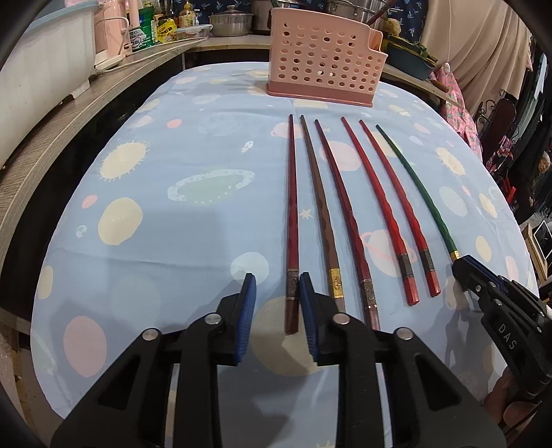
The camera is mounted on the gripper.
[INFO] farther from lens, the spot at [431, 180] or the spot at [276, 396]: the spot at [431, 180]
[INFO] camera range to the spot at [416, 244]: 15 cm
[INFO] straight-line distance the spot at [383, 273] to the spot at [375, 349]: 9 cm
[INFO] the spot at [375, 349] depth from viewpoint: 6 cm
